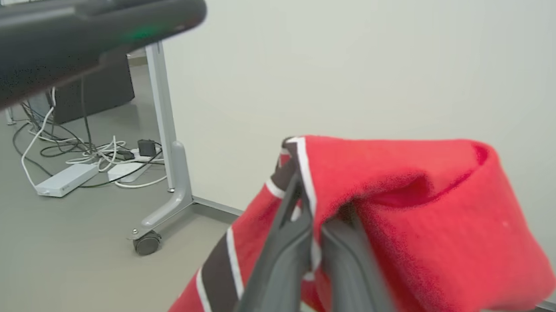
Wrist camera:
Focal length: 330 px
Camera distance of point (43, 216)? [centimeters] 104.5
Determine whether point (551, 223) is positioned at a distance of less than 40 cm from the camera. No
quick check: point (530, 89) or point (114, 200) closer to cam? point (530, 89)
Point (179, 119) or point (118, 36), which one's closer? point (118, 36)
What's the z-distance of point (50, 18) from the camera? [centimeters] 9.3
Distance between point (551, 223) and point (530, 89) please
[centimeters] 25.0
